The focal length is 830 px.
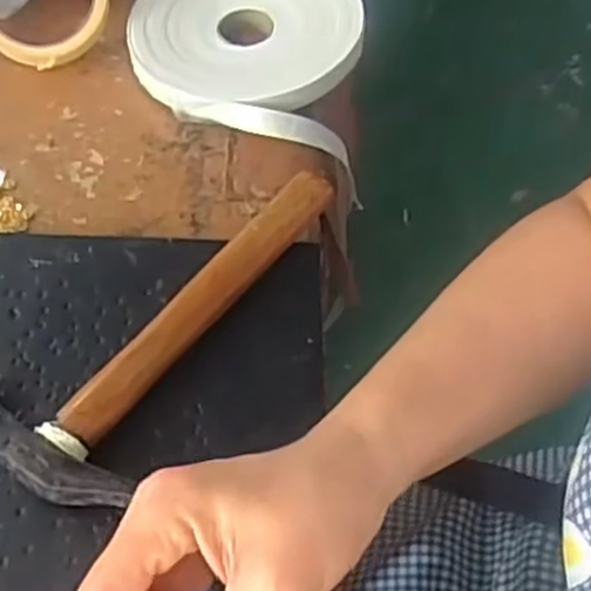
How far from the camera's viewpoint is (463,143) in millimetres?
1539

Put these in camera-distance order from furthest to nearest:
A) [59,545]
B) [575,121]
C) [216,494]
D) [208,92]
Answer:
1. [575,121]
2. [208,92]
3. [59,545]
4. [216,494]

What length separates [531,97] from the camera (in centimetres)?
164.0

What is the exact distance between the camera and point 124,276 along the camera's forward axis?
0.462 meters

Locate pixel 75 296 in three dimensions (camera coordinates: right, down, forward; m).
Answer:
(-0.122, 0.001, 0.453)

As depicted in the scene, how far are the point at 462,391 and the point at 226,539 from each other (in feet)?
0.412

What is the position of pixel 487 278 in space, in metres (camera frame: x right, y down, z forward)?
(0.093, -0.008, 0.409)

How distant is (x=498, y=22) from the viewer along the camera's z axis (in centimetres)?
172.9

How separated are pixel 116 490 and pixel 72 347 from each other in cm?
9.6

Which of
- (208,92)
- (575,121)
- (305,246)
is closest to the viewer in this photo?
(305,246)

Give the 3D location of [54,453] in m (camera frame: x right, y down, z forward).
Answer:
(-0.111, 0.073, 0.375)

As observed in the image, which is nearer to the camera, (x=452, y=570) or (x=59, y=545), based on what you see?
(x=59, y=545)

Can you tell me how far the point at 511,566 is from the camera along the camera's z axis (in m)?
0.464

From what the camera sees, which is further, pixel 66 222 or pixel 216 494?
pixel 66 222

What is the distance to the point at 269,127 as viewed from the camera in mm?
537

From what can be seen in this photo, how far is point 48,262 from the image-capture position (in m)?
0.467

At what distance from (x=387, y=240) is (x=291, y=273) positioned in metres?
0.983

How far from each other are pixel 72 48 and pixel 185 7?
3.43 inches

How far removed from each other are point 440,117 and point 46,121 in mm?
1108

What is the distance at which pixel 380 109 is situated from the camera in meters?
1.469

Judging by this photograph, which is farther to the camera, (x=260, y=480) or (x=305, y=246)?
(x=305, y=246)

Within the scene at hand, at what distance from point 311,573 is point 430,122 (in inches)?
52.23

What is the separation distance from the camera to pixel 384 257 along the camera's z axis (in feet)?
4.685
